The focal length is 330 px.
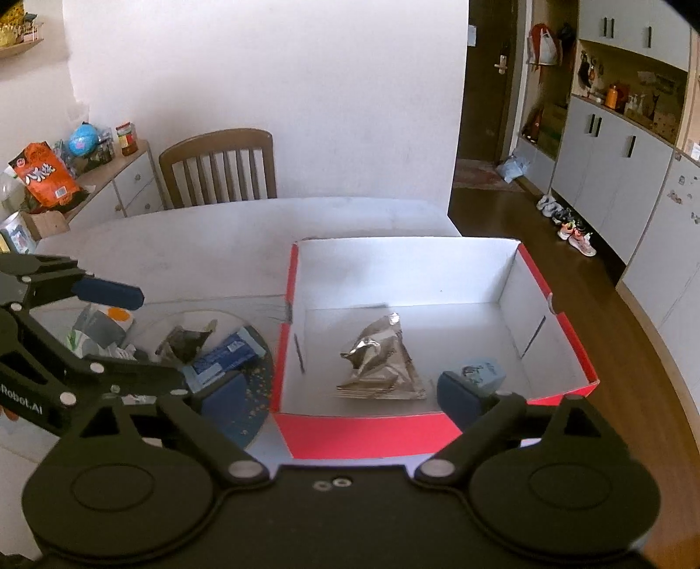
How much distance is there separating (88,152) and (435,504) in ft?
4.594

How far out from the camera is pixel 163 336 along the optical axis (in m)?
0.382

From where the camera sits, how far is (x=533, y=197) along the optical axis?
2078 millimetres

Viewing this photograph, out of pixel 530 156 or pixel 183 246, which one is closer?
pixel 183 246

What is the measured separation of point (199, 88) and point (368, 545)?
123.3 centimetres

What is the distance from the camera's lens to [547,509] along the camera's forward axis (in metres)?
0.042

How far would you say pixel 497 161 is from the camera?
2317mm

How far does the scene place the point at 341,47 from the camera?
812 millimetres

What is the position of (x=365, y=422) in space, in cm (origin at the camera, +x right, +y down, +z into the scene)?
(1.3, 8.0, 21.9)

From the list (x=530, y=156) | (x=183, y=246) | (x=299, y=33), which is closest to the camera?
(x=183, y=246)

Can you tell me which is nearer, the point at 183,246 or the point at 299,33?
the point at 183,246

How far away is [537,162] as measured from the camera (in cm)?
193.5

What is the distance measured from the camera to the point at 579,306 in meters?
1.335

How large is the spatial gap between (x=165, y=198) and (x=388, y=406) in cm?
126.8

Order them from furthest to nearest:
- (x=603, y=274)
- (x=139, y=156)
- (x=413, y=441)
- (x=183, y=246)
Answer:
(x=603, y=274) > (x=139, y=156) > (x=183, y=246) > (x=413, y=441)

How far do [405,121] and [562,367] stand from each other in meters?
1.050

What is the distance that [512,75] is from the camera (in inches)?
69.34

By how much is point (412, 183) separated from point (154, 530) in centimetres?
132.9

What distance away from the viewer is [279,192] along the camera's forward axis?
118.9 cm

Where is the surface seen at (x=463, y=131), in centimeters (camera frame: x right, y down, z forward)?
(90.4, -136.7, 218.3)

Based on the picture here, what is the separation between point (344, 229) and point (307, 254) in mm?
209

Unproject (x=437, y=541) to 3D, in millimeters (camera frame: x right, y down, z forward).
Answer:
(14, 37, 41)

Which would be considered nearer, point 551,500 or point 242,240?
point 551,500
